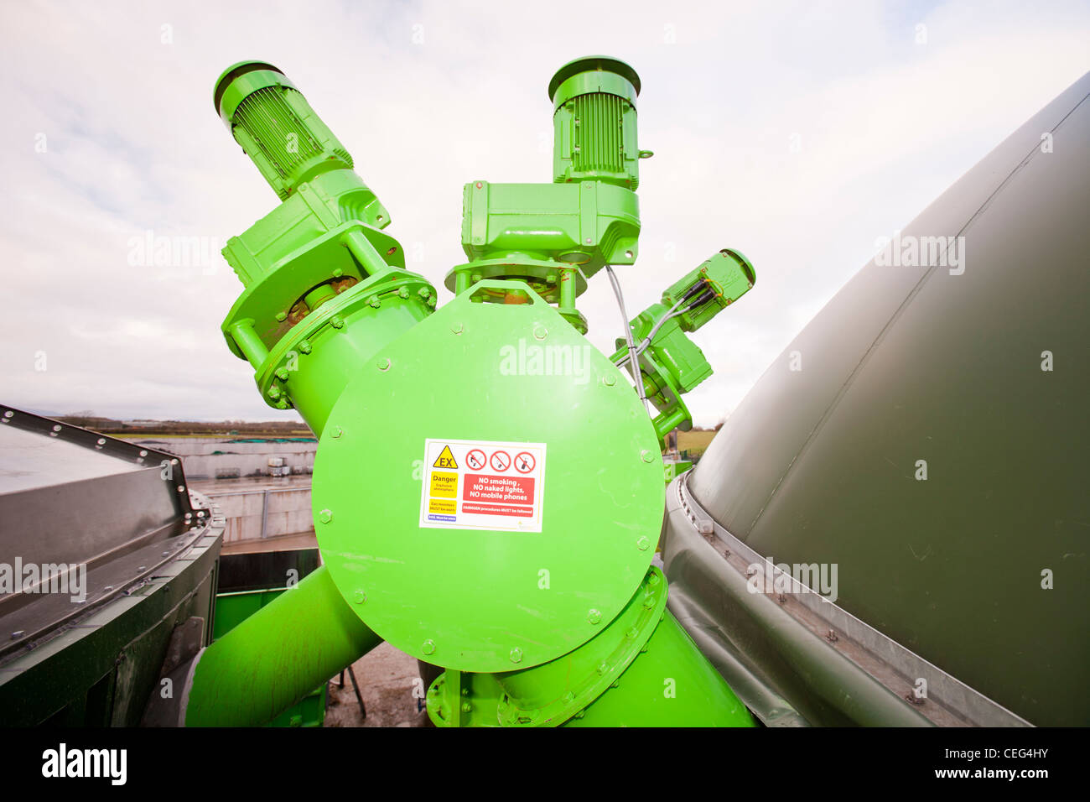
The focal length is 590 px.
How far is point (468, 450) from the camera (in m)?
1.321
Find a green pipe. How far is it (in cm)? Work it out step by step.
Position in the image: (277, 656)
Endpoints: (184, 719), (349, 608)
Span in the image = sqrt((349 - 184)^2 + (719 - 608)^2) = 199 px
True span ≈ 60.7 cm
Depth = focal length * true span / span in the image = 590 * 60.7 / 199 = 180.0 cm
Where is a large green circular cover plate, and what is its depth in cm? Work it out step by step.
Position in the image: (467, 452)
Endpoints: (464, 668), (512, 308)
Span in the image = sqrt((512 - 464)^2 + (668 - 308)^2) = 363 px
True span ≈ 81.3 cm
Depth = focal length * true span / span in the image = 590 * 81.3 / 363 = 132.1 cm
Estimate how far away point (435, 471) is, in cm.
131.1
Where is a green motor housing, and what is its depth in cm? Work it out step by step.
Position in the image: (277, 127)
Endpoints: (225, 70), (319, 174)
Span in the image = sqrt((319 - 225)^2 + (174 - 70)^2) = 140 px
True span ≈ 41.7 cm
Depth = focal length * true span / span in the image = 590 * 41.7 / 140 = 175.7 cm
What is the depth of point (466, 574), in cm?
129.7
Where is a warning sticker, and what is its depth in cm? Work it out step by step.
Position in the image: (483, 486)
Endpoints: (421, 483), (543, 486)
Span in the image = sqrt((543 - 421)^2 + (486 - 483)^2) = 122 px
True span ≈ 27.2 cm
Depth = focal length * true span / span in the image = 590 * 27.2 / 122 = 131.5 cm
